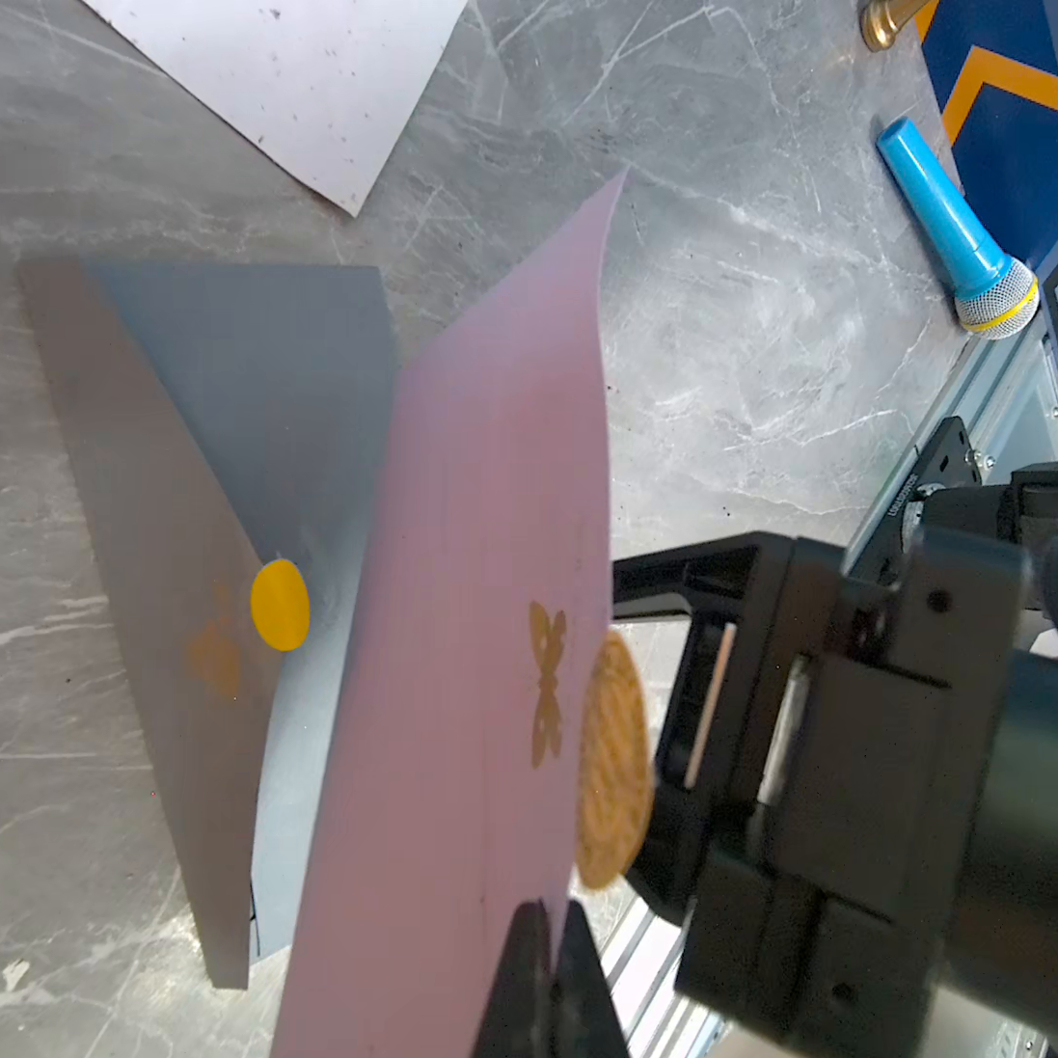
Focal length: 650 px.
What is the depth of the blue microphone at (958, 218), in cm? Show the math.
Real size ≈ 16.1 cm
Edge pixels: (913, 123), (1013, 333)
Size in the image = √((1013 - 913)² + (333 - 123)²) = 233 px
Depth = focal length × real size / size in the image = 650 × 16.1 / 233 = 44.9 cm
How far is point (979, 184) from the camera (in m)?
0.577
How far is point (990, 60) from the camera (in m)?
0.522
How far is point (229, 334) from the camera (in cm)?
21.5
